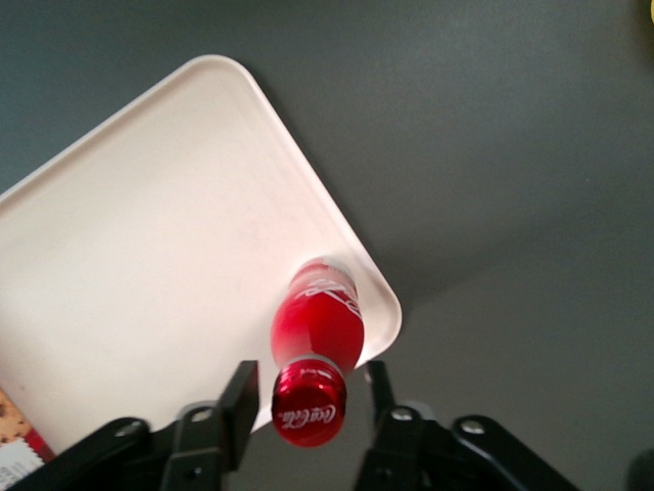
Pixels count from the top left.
How much more forward travel do the fingers need to be level with the tray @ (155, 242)? Round it. Tell me briefly.
Answer:
About 16cm.
The tray, relative to the gripper: left side or right side? Tell me briefly.
Answer:
Going by the photo, left.
Determine how far the end effector tips are from the coke bottle. Round it. Tell me briefly.
Answer:
approx 3cm
